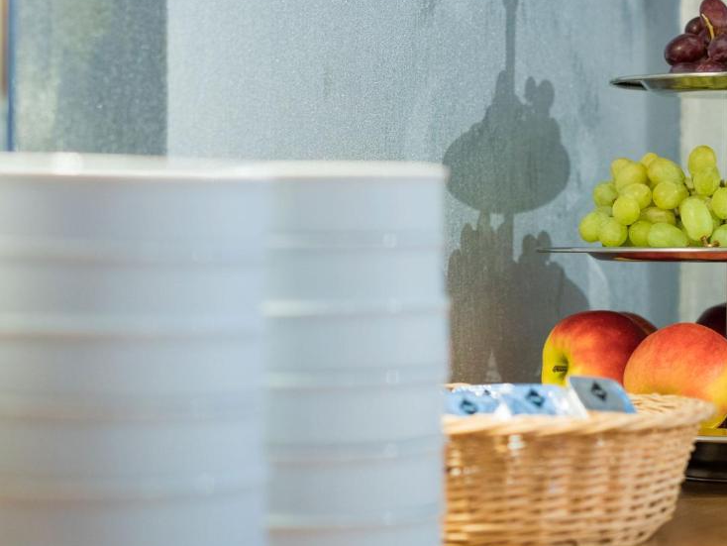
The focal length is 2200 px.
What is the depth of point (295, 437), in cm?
107.2
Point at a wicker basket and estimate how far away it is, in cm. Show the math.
Position in the image: (568, 478)
Opposite edges: (449, 501), (691, 449)
Apparent size = sqrt((691 - 449)^2 + (501 - 449)^2) = 248 px
Real size ≈ 14.1 cm
Distance = focal length * real size / apparent size = 2200 * 14.1 / 248 = 125.1 cm
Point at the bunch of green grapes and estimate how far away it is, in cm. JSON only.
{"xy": [716, 207], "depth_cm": 153.2}
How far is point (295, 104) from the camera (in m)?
1.45
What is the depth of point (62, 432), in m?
1.00
